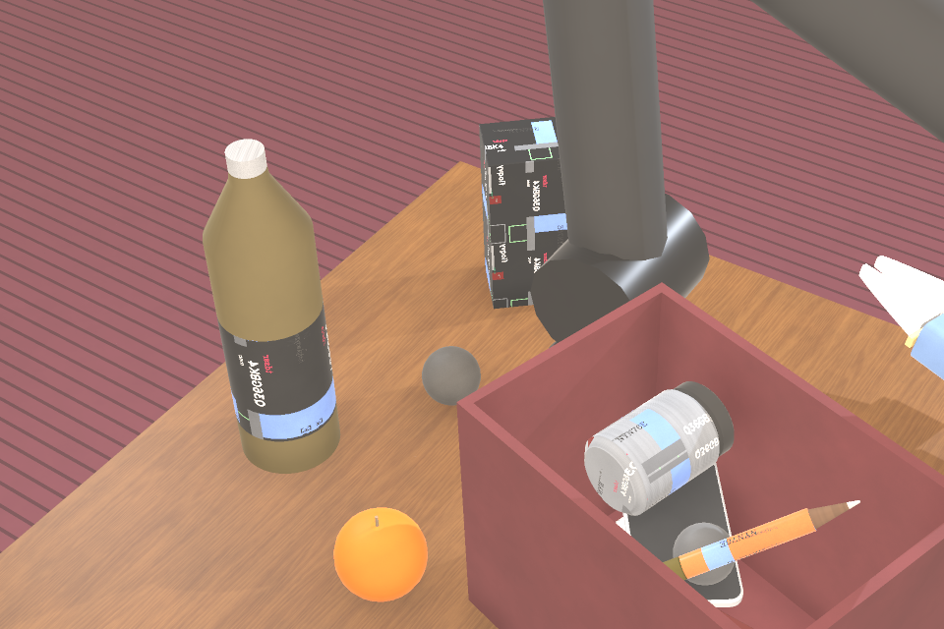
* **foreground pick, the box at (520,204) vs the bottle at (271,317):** the bottle
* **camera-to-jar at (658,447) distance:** 1.09 metres
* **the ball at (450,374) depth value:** 1.37 metres
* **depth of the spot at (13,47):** 3.54 metres
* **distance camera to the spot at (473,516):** 1.16 metres
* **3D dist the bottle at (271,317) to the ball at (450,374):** 0.20 metres
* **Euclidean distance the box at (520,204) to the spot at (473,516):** 0.37 metres
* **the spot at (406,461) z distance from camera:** 1.35 metres
